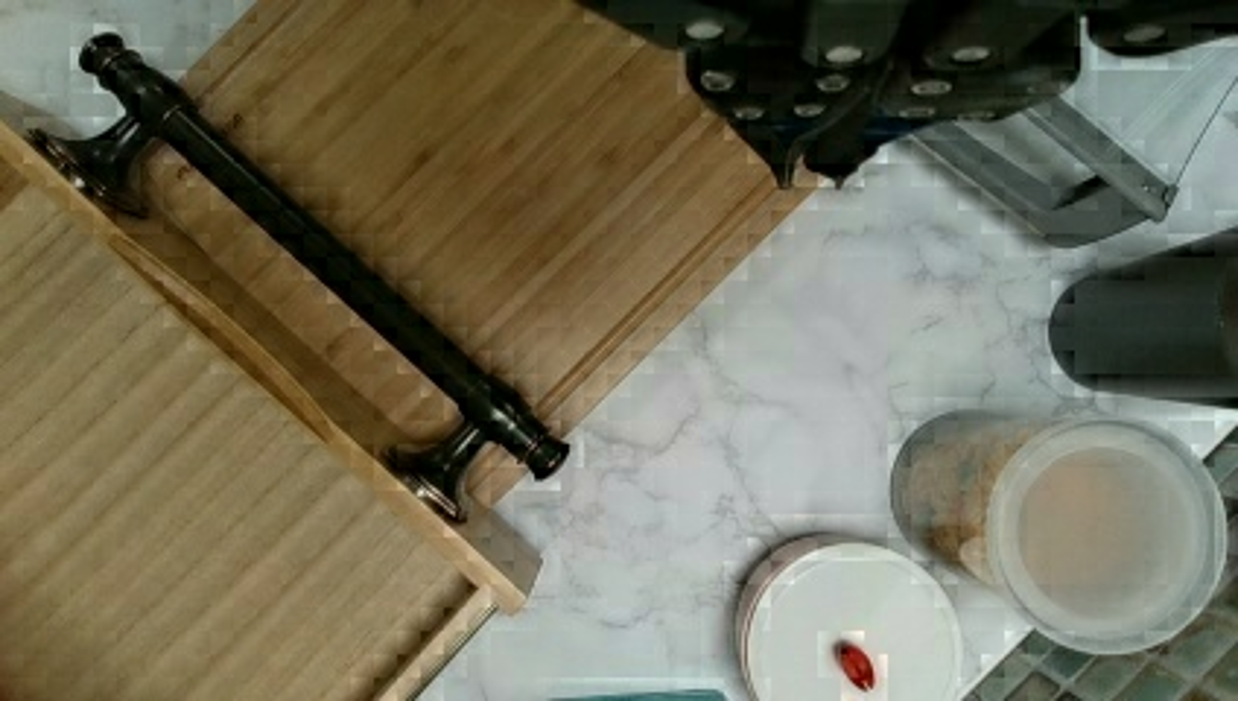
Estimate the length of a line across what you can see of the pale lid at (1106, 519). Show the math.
Actual span ~ 9.7 cm
Opposite edges: (1106, 419), (1106, 652)
Span in the image = 652 - 419 = 233 px
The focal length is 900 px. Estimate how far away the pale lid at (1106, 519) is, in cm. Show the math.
Depth = focal length * actual span / span in the image = 900 * 9.7 / 233 = 37.5 cm
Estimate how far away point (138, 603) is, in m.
0.504
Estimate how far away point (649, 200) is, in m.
0.524
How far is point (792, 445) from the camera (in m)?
0.539
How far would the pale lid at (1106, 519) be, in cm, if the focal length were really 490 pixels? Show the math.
Depth = focal length * actual span / span in the image = 490 * 9.7 / 233 = 20.4 cm
